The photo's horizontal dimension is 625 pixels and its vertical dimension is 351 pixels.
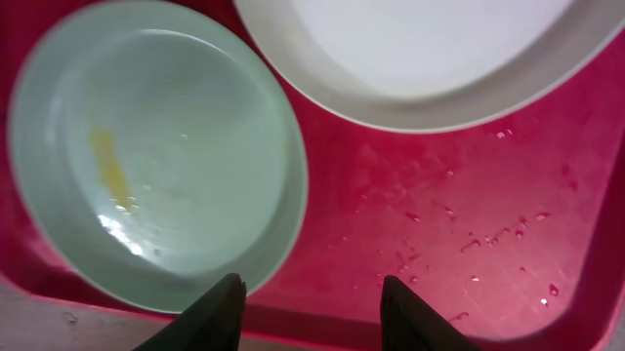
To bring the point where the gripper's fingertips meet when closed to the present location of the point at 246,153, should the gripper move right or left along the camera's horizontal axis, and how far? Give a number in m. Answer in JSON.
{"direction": "left", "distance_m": 0.038}

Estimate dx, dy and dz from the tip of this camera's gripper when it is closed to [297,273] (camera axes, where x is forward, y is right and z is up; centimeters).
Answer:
(11.1, -0.8, -3.0)

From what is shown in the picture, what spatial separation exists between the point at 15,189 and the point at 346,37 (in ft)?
0.841

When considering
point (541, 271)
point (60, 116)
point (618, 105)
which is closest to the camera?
point (618, 105)

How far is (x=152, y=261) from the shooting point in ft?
0.720

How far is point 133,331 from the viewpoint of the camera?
23.8 centimetres

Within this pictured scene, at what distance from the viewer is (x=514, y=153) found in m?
0.172

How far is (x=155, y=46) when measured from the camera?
19.2cm

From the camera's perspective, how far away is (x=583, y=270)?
0.178m

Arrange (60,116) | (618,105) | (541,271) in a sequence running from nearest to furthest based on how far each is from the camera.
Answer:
(618,105) → (541,271) → (60,116)

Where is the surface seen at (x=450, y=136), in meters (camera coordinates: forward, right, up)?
(0.175, 0.078, 0.021)

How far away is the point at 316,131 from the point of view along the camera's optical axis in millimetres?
186

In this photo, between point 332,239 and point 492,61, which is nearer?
point 492,61

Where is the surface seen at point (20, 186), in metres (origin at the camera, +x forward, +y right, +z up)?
(0.205, -0.188, -0.008)

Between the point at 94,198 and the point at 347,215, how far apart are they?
0.171m

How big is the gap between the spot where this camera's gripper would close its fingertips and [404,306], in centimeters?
3.2

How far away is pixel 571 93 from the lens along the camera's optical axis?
0.162 meters

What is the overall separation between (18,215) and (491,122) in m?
0.327

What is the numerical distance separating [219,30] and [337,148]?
3.77 inches

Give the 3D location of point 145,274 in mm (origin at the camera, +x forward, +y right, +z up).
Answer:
(219, -114, -70)

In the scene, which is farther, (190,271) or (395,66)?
(190,271)

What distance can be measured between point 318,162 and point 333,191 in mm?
20

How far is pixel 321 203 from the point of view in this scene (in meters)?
0.194

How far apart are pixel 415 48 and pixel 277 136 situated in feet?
0.290

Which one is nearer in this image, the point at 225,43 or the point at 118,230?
the point at 225,43

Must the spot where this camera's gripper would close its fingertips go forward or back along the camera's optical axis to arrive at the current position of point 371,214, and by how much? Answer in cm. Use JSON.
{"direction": "forward", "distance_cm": 9.6}

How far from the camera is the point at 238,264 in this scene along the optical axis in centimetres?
20.8
